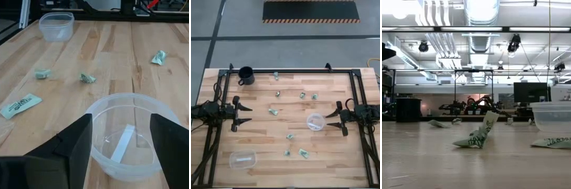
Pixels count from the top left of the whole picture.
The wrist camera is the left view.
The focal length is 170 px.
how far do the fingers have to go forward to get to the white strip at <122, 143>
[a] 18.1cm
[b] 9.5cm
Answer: b
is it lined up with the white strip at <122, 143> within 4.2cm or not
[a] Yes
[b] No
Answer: b
